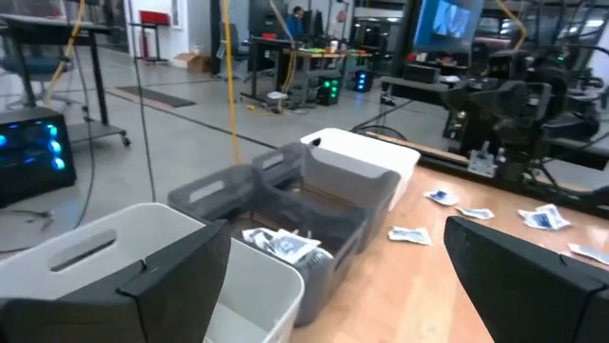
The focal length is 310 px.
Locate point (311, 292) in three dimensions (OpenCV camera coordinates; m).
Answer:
(0.004, 0.099, 0.262)

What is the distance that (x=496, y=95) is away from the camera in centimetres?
47.4

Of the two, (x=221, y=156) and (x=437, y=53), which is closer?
(x=437, y=53)

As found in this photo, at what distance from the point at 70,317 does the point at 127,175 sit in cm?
228.6

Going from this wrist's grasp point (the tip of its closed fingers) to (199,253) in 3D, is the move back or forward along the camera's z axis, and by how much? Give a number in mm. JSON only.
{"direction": "back", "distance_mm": 27}

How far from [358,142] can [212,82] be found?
15.474ft

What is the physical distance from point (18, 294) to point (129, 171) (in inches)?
82.99

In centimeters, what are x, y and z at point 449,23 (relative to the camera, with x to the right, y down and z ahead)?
(53.1, -56.4, 113.8)

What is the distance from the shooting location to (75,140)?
214.8 cm

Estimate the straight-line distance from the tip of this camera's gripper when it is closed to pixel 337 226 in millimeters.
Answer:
262

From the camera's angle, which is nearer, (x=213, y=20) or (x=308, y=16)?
(x=308, y=16)

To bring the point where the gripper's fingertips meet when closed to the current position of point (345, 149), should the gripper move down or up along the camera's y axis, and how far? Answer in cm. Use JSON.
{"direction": "up", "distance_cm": 6.8}

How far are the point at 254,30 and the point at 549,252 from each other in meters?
4.34

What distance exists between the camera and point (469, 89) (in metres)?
0.54

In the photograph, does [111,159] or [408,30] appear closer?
[408,30]

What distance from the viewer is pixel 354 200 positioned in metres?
0.51

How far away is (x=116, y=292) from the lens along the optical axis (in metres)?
0.06

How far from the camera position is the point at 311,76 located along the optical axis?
13.689ft

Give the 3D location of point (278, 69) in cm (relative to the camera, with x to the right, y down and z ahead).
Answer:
(-37.8, -138.8, 403.8)

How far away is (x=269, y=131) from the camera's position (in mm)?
3102

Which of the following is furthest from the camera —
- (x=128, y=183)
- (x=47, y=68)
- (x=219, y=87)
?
(x=219, y=87)

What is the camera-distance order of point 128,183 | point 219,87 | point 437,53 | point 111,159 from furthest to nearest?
point 219,87 > point 111,159 > point 128,183 > point 437,53

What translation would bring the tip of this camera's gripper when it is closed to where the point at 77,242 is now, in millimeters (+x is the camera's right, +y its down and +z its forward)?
(-198, 36, 140)

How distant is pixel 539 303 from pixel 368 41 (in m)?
4.68

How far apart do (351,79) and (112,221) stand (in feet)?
15.81

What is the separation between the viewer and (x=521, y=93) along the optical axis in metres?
0.47

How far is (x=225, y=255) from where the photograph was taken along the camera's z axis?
3.96 inches
